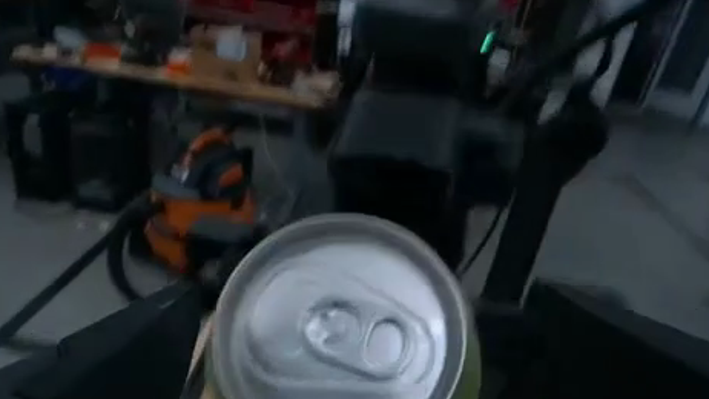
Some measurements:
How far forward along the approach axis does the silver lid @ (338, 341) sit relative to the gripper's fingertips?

0.7 cm

